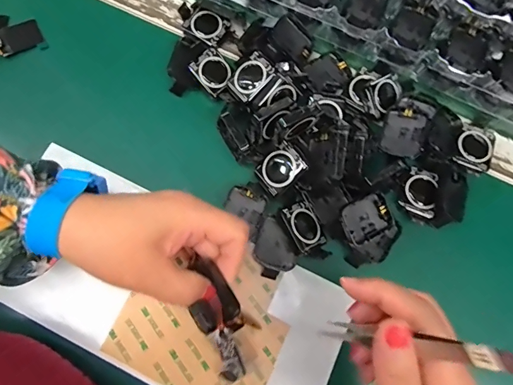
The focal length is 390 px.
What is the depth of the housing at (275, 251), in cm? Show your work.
Edge pixels: (265, 217), (290, 270)
Real size: about 4.5 cm
Apparent size = sqrt((290 - 265)^2 + (270 - 217)^2) = 59 px
Distance = focal length * real size / apparent size = 390 * 4.5 / 59 = 29.7 cm
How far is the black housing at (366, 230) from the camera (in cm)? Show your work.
Edge pixels: (370, 193), (370, 263)
Real size: about 5.5 cm
Apparent size = 263 - 193 = 70 px
Distance = focal length * real size / apparent size = 390 * 5.5 / 70 = 30.6 cm
